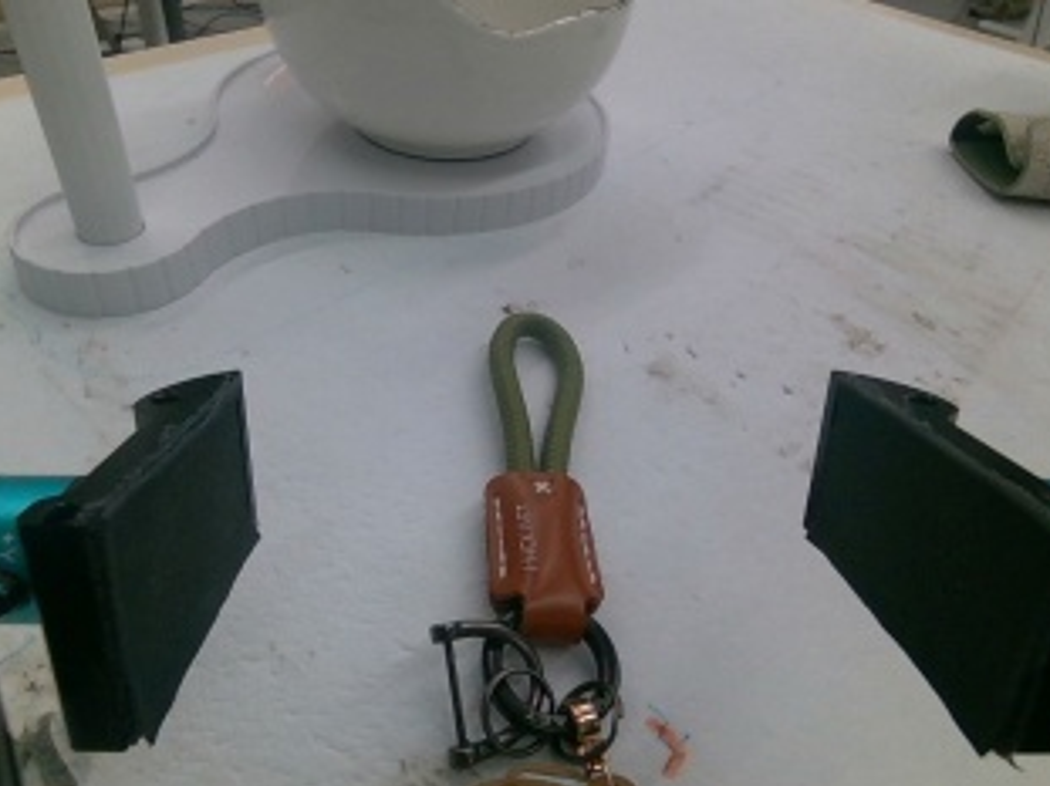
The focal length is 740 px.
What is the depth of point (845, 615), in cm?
16.7
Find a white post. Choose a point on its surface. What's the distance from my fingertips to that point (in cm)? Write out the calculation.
Where the fingertips would meet: pixel (528, 453), depth ≈ 11.4 cm
White post: pixel (96, 190), depth ≈ 21.7 cm
Ahead = object depth − fingertip depth = 21.7 − 11.4 = 10.3 cm
Right of the fingertips ≈ -12.0 cm
Down from the fingertips ≈ -7.1 cm
Straight-line distance = √(ahead² + right² + down²) = √(10.3² + (-12.0)² + (-7.1)²) = 17.3 cm
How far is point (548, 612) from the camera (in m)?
0.15
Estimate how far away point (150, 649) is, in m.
0.07
